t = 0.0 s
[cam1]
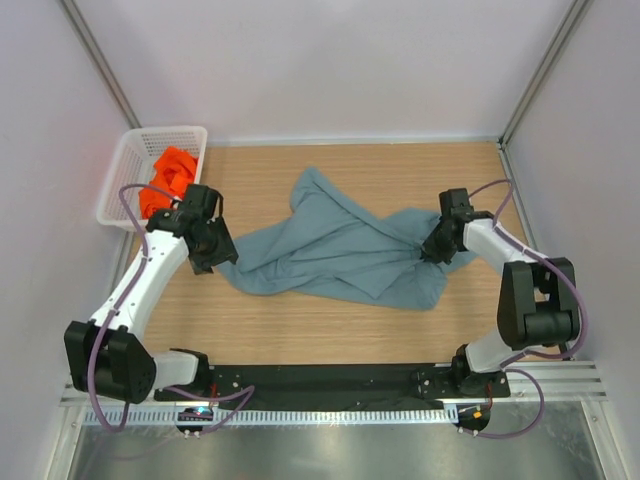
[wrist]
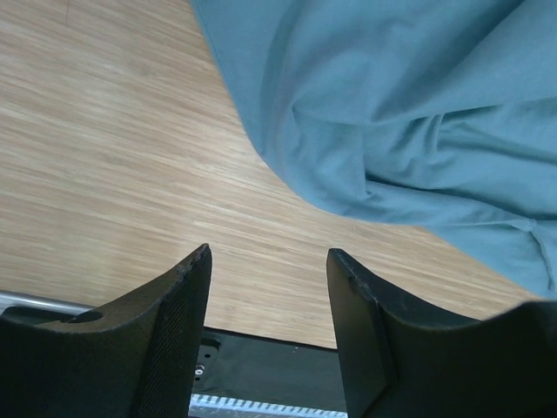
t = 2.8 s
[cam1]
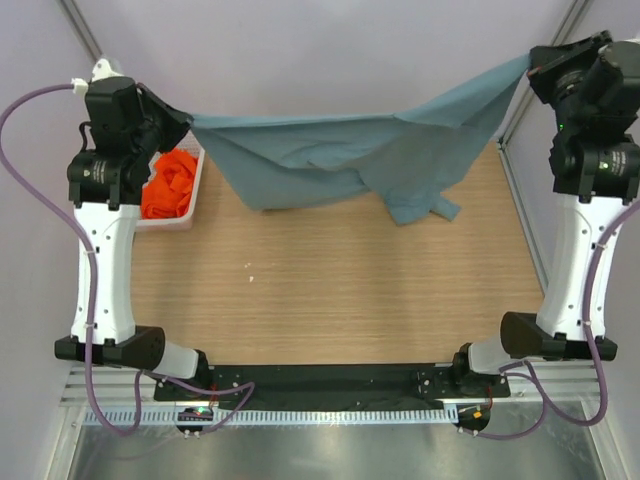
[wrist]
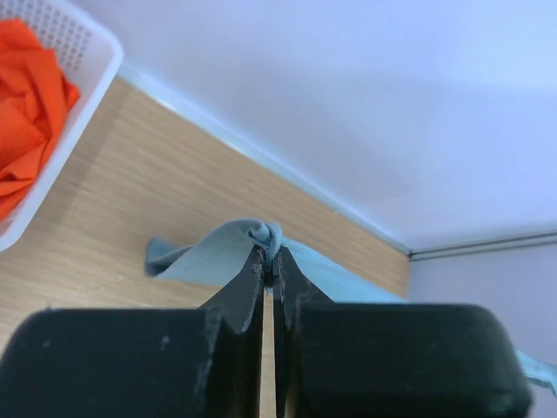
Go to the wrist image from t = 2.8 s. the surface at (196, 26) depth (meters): 0.521
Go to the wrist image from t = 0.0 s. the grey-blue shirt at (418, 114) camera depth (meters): 0.228
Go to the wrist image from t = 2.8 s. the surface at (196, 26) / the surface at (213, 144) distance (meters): 0.231
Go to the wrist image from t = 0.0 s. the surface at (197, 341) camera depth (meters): 0.120
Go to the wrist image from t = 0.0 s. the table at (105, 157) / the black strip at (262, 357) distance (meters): 0.265
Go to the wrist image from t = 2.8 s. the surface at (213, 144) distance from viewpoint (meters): 0.698
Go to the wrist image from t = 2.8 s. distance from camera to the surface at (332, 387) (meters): 0.031
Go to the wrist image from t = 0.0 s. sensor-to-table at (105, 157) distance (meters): 0.248
